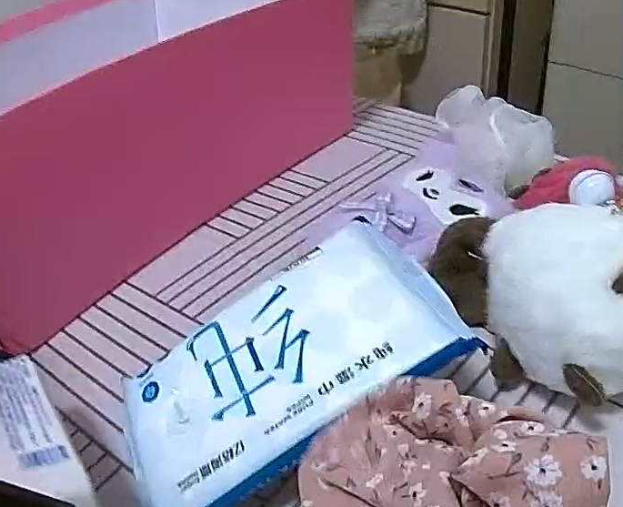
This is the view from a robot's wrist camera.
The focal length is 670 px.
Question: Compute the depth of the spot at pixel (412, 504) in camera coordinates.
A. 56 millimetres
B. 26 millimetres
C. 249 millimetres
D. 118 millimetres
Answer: D

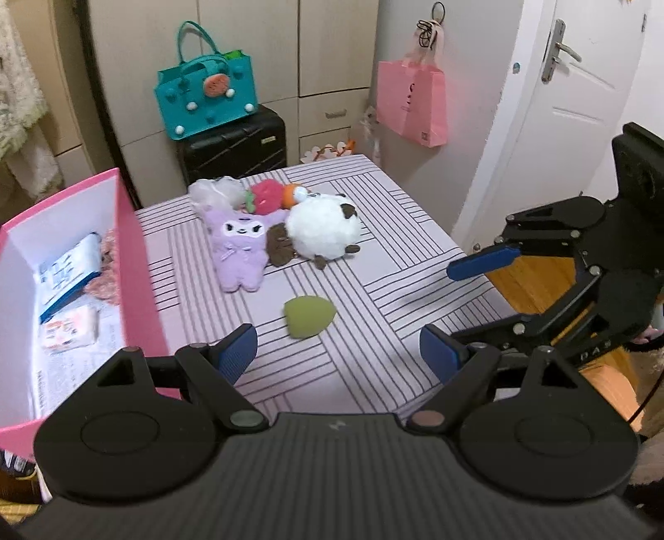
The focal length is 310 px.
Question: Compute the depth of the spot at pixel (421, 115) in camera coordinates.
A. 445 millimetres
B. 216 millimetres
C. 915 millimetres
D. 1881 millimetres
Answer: C

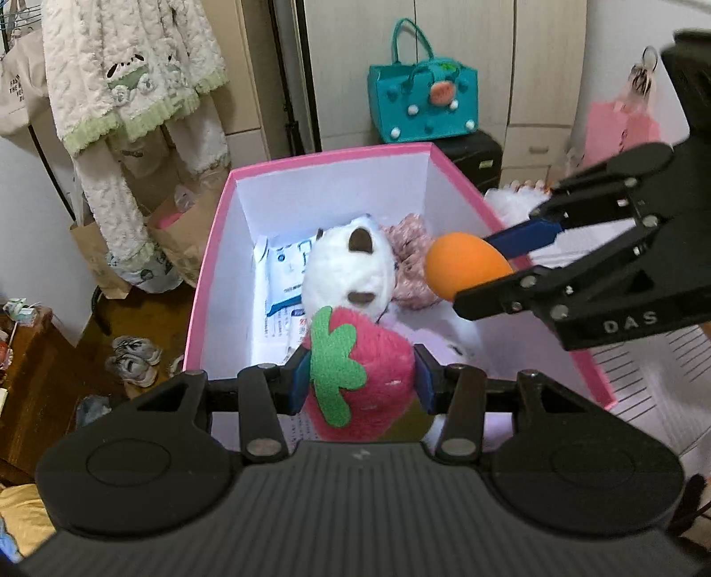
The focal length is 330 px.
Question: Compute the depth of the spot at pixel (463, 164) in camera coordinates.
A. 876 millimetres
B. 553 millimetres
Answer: A

